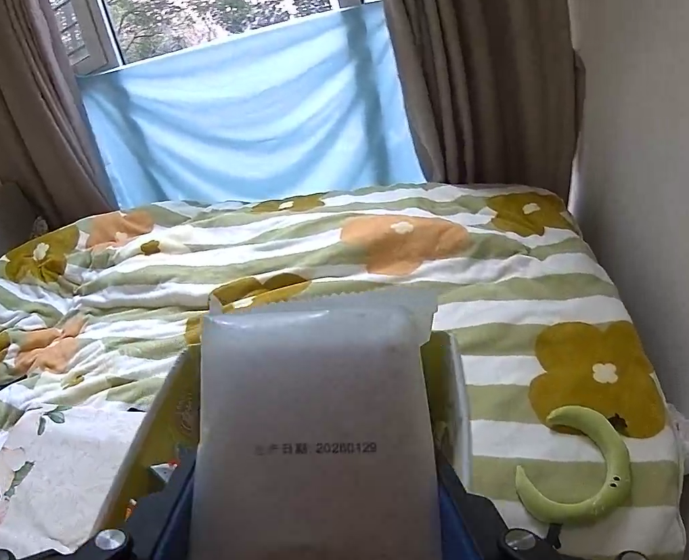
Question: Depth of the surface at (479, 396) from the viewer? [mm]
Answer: 624

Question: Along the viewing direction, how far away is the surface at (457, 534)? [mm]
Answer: 74

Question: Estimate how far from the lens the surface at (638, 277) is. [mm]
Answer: 813

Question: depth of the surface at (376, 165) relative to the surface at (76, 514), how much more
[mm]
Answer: 1141

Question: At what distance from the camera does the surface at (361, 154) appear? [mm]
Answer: 1471

